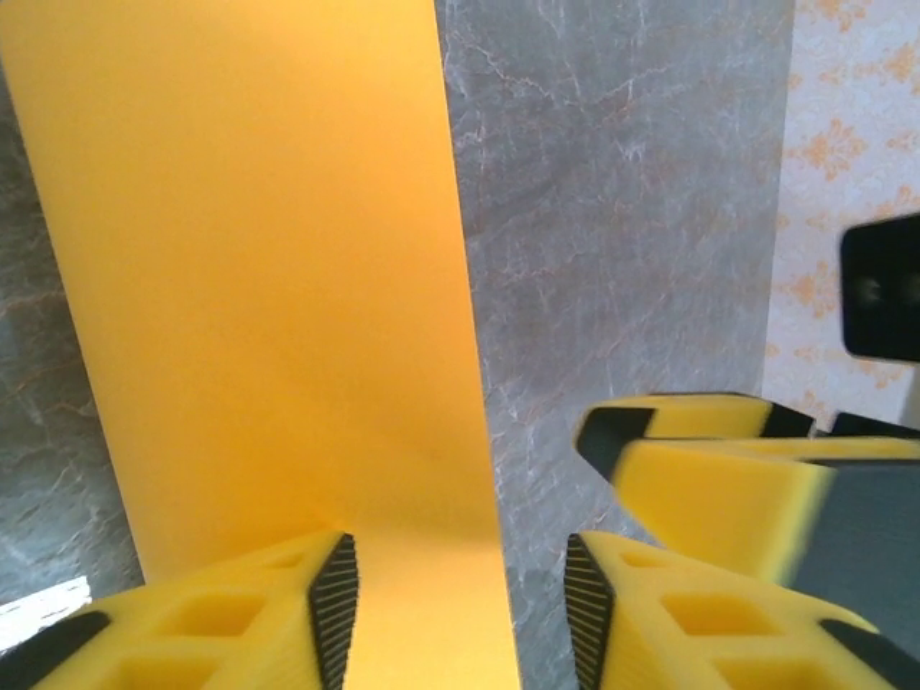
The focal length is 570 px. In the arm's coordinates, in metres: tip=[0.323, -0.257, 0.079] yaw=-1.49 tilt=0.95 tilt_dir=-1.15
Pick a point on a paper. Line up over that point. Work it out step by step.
Paper: at (273, 288)
Spot straight below the gripper: (383, 524)
Gap right in the picture ≈ -0.012 m
Gap up in the picture ≈ 0.044 m
Picture right, in the arm's axes = (cos(yaw), sin(yaw)) = (cos(-1.49), sin(-1.49)) = (0.081, -0.997)
Picture up, in the arm's axes = (-sin(yaw), cos(yaw)) = (0.997, 0.081)
Move = gap right · picture right + gap up · picture up = -0.012 · (0.081, -0.997) + 0.044 · (0.997, 0.081) = (0.043, 0.016) m
Goal = tip + move = (0.323, -0.257) + (0.043, 0.016) = (0.366, -0.241) m
Distance to move = √(0.043² + 0.016²) = 0.046 m
Lined up before moving (within 0.02 m)? 0.046 ≥ 0.02, so no
